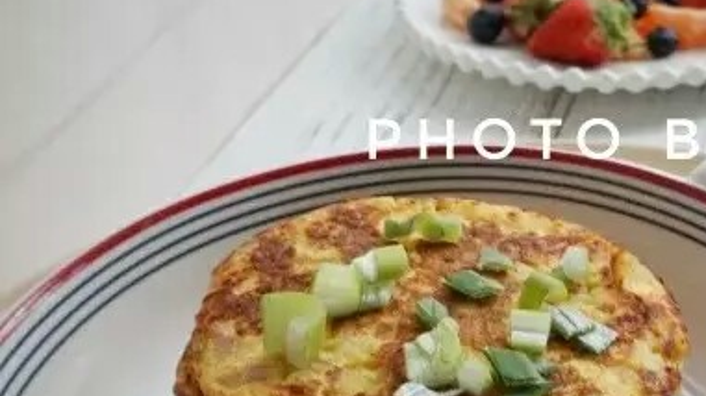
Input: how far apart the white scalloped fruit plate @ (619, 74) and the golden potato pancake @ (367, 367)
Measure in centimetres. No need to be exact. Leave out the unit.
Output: 27
